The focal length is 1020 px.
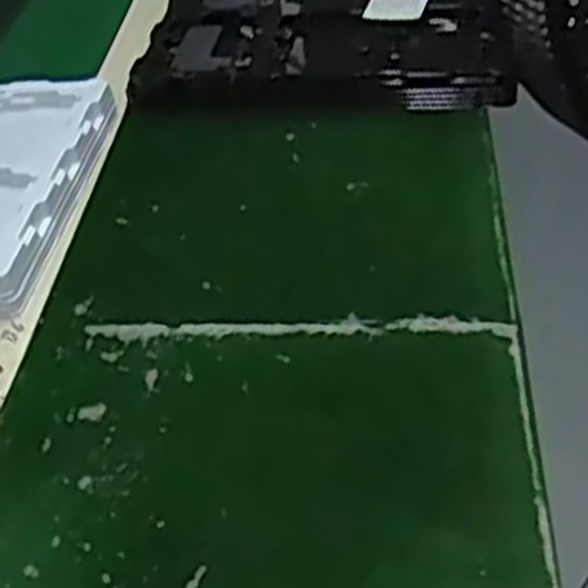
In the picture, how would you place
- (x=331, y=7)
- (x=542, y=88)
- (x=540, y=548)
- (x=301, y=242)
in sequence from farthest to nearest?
(x=331, y=7), (x=301, y=242), (x=542, y=88), (x=540, y=548)

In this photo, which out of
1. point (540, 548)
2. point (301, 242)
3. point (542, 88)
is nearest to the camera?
point (540, 548)

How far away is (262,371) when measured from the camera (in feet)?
1.935

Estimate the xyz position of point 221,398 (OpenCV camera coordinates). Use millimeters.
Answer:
(-41, 59, 573)

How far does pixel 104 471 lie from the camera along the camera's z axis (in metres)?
0.535

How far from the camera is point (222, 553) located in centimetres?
48.8

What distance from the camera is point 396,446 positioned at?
54.4 cm

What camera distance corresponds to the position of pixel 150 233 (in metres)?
0.717

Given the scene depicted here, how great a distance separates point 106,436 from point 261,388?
0.298ft

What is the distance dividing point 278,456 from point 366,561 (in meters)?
0.081

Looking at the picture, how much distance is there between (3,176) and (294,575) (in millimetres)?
393

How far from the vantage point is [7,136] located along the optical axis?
0.780 meters

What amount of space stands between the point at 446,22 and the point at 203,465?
0.532 metres

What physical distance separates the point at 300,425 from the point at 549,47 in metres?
0.234

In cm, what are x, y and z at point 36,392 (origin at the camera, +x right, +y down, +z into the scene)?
(-14.9, 5.7, 58.5)

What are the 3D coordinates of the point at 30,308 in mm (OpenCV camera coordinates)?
(-168, 9, 646)

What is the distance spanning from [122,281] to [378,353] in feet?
0.768

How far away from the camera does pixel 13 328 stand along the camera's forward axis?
63.3 centimetres

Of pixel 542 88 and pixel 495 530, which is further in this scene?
pixel 542 88

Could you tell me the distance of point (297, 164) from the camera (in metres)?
0.770

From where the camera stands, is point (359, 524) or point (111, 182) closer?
point (359, 524)

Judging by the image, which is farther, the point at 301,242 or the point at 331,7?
the point at 331,7

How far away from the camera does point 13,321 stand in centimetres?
63.8
